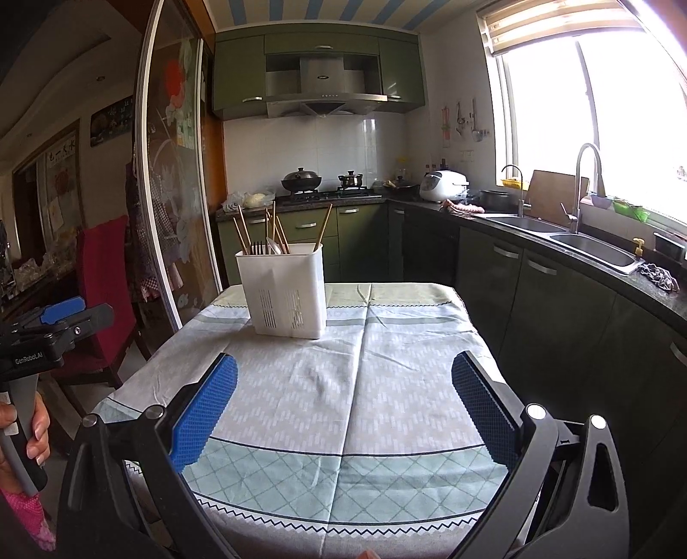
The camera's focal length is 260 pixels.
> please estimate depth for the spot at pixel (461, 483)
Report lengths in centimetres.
19cm
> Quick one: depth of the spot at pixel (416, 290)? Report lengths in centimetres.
61cm
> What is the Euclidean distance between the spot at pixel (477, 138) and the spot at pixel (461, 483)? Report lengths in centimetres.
196cm
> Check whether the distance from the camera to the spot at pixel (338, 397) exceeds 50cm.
no
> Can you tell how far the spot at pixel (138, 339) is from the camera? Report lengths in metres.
1.11m
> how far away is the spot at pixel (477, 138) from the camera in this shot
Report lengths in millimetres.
1481mm
